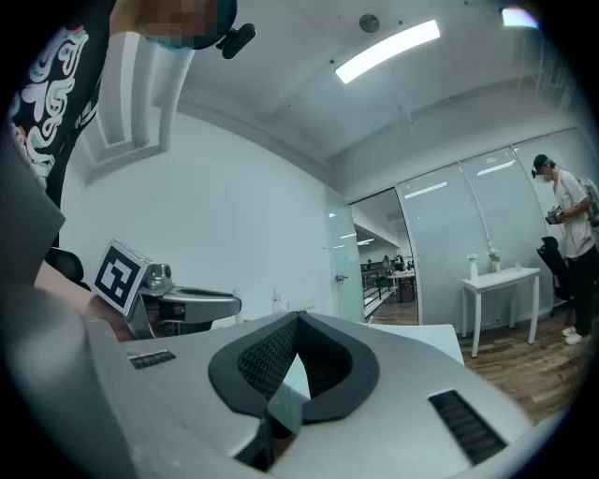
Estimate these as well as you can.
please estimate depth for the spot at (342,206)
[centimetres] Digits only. 226.0
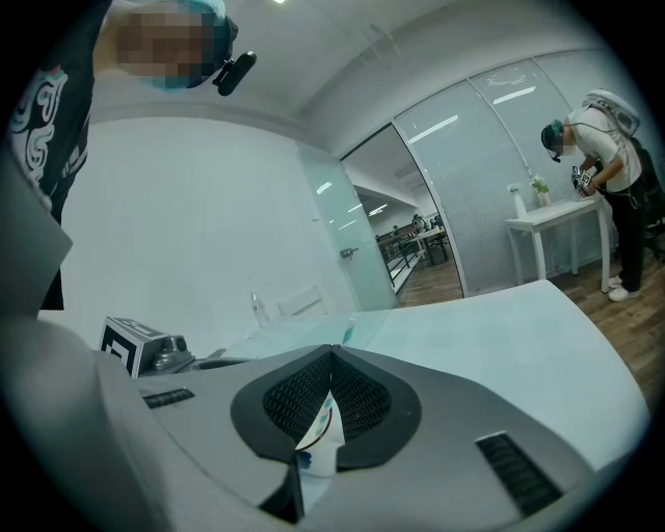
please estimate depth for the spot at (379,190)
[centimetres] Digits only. 280.2
